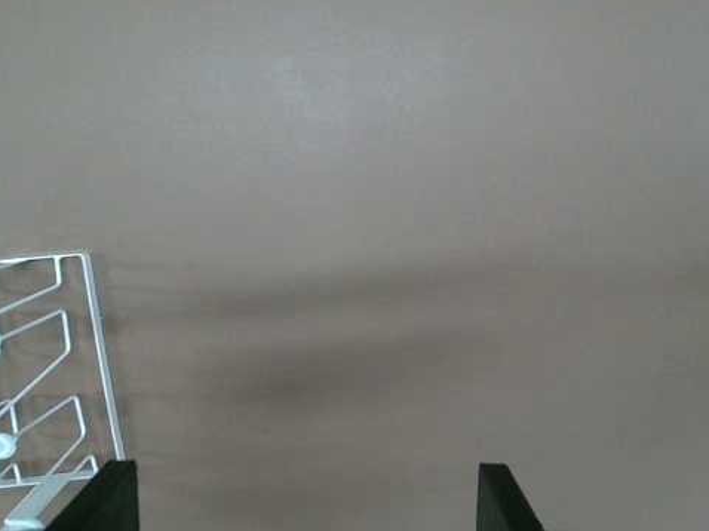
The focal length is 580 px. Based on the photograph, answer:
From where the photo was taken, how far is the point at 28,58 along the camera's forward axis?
508 millimetres

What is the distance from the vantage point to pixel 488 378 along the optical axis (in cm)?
57.9

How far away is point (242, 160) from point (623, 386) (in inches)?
17.31

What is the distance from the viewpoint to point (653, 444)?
59.8 centimetres

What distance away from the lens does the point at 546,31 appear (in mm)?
520

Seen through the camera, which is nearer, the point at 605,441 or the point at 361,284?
the point at 361,284

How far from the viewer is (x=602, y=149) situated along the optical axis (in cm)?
54.1

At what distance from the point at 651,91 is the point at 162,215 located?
1.551ft

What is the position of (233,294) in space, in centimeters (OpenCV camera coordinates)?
(-11.7, 2.8, 55.4)

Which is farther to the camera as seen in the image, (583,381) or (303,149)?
(583,381)

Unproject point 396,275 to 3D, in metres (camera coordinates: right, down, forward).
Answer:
(0.040, 0.009, 0.556)

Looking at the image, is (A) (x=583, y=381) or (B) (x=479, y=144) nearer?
(B) (x=479, y=144)

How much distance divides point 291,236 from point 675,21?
406 mm

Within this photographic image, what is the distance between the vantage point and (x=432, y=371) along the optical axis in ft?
1.888

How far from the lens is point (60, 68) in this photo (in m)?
0.511

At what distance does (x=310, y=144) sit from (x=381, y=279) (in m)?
0.145

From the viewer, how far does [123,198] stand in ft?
1.752

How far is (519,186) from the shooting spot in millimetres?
545

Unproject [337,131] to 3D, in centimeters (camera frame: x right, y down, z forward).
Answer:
(-1.6, -12.4, 53.0)

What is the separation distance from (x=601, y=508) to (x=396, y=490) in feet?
0.715

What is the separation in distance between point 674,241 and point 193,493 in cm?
54.3
